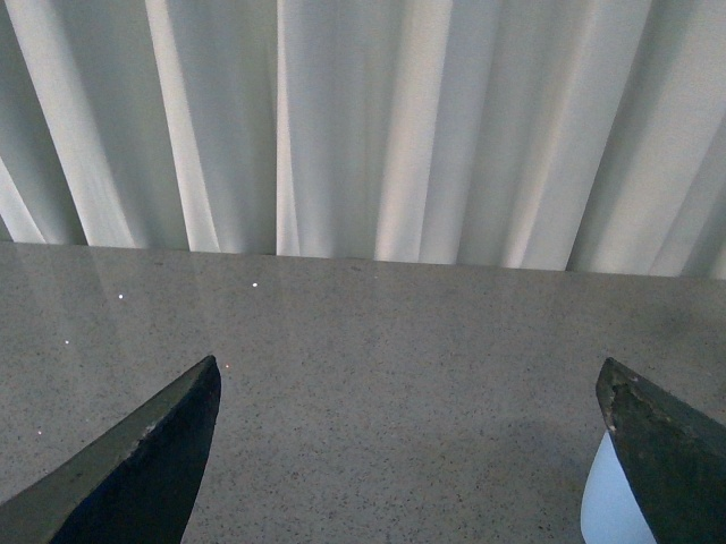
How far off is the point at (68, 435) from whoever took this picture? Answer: About 39.8 cm from the camera.
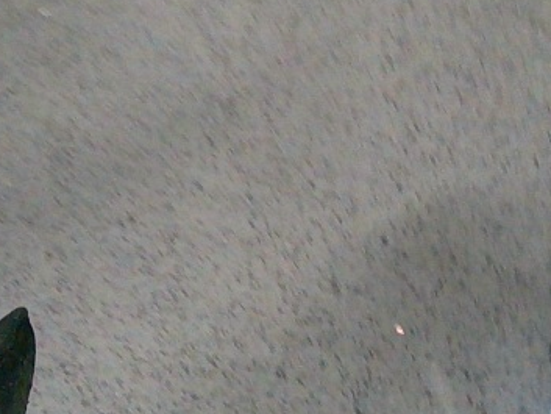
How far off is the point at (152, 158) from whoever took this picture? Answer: About 31.7 cm from the camera.
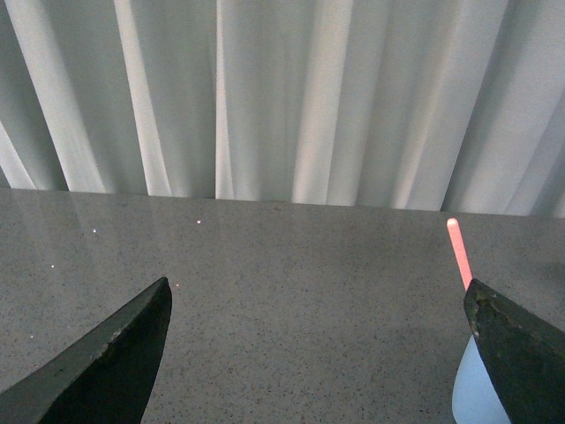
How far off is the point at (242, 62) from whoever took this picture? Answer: About 53.1 cm from the camera.
